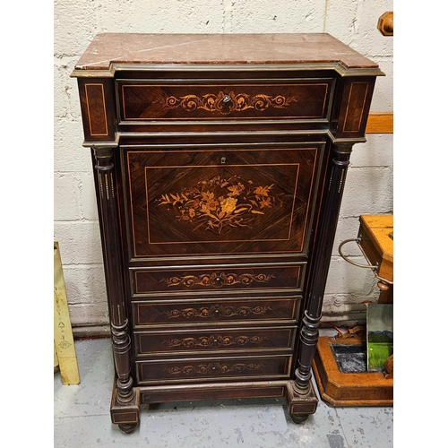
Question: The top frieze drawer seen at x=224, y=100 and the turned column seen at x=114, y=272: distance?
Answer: About 67 cm.

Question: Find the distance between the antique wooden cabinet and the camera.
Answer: About 232 cm.

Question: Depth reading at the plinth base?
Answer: About 270 cm.

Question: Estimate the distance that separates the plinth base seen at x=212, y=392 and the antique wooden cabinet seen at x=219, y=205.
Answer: About 79 cm.

